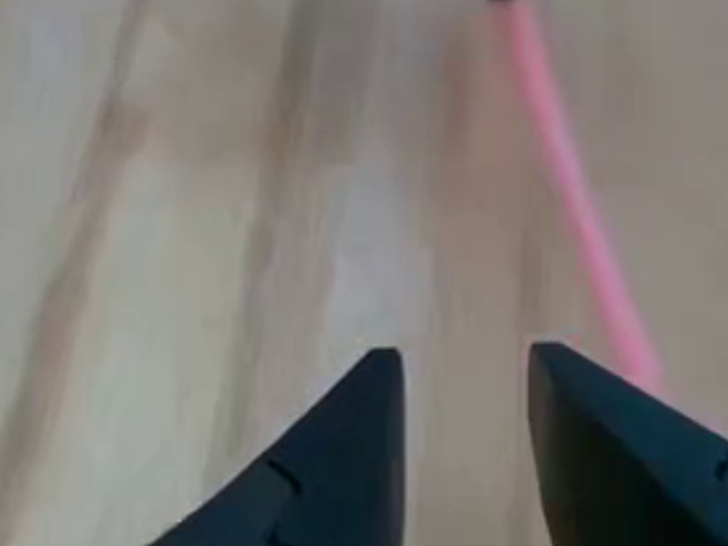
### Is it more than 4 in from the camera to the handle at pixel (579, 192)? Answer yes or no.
Yes.

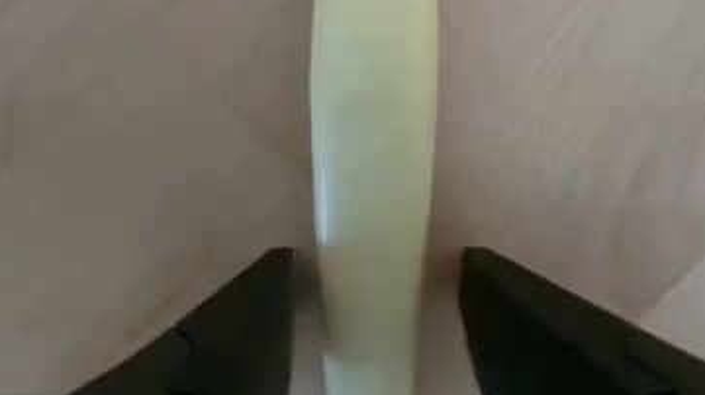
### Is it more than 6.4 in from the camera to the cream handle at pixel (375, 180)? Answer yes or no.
No.

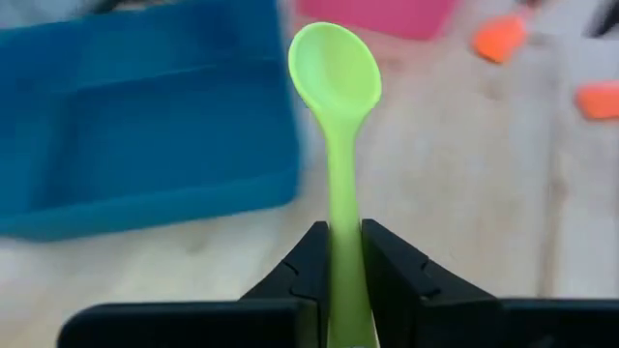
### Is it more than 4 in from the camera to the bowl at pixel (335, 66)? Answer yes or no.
Yes.

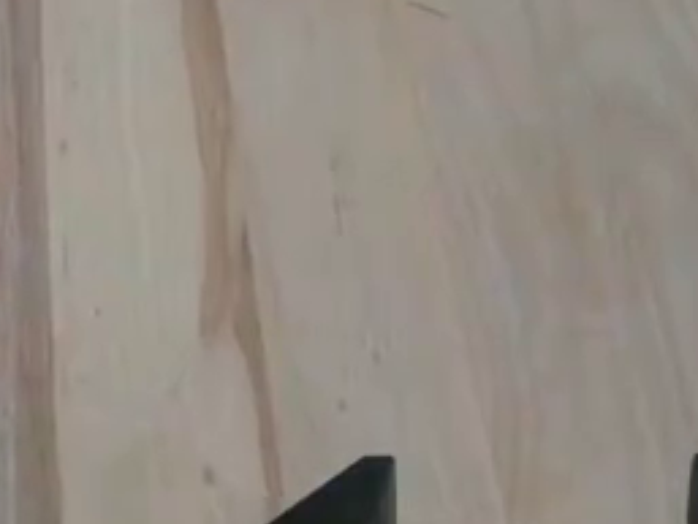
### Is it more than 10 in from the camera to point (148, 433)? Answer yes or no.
No.

